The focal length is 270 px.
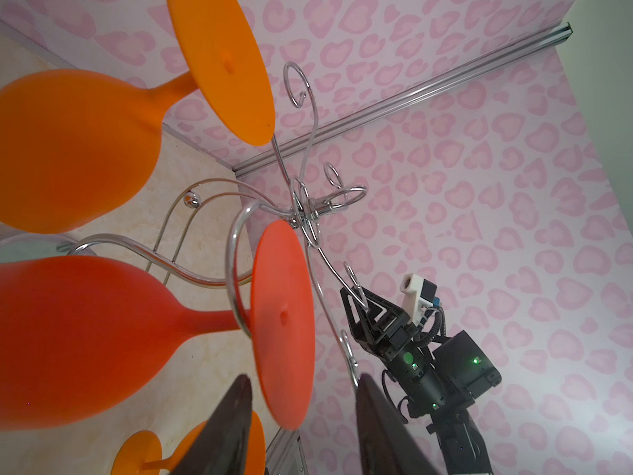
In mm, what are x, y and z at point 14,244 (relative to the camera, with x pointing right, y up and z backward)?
(-317, -6, -259)

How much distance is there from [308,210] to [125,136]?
122 millimetres

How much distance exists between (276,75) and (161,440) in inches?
25.73

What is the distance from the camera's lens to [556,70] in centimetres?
71.7

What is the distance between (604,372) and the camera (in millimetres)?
656

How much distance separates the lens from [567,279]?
68.9 centimetres

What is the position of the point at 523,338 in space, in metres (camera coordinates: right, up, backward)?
(0.518, -0.237, -0.697)

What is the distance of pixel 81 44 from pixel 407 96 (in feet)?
2.400

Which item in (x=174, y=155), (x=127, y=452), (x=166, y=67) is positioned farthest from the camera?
(x=174, y=155)

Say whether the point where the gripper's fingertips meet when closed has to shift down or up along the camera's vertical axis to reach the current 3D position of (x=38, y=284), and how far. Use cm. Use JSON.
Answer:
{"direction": "up", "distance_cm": 3.2}

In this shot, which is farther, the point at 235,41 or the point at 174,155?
the point at 174,155

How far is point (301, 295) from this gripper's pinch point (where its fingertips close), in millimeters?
41

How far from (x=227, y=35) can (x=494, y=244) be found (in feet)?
2.622

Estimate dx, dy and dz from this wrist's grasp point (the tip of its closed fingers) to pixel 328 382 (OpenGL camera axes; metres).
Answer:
(0.037, -0.352, -0.695)

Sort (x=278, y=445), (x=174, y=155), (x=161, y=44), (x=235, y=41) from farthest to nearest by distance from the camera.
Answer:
(x=278, y=445)
(x=174, y=155)
(x=161, y=44)
(x=235, y=41)

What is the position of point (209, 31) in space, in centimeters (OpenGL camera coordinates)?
(-4.5, 8.1, -10.9)

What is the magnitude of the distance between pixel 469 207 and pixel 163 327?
2.632 feet

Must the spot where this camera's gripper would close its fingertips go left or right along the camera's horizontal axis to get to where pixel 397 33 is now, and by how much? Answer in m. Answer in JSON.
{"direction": "right", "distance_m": 0.176}

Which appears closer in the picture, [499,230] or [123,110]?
[123,110]

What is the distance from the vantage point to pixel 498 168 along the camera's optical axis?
736mm

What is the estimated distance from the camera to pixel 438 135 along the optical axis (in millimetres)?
772

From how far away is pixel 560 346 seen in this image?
0.679m

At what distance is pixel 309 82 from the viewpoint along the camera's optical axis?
626mm

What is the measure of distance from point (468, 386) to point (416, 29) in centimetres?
64.6

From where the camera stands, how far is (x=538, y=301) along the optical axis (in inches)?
27.47

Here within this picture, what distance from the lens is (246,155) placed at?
83.5 centimetres

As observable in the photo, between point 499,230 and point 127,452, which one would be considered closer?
point 127,452
